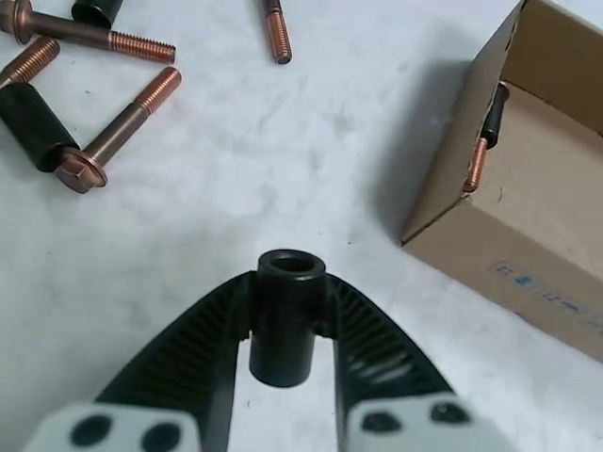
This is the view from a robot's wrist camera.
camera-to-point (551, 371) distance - 192 millimetres
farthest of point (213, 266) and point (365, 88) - point (365, 88)
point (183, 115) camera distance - 202 millimetres
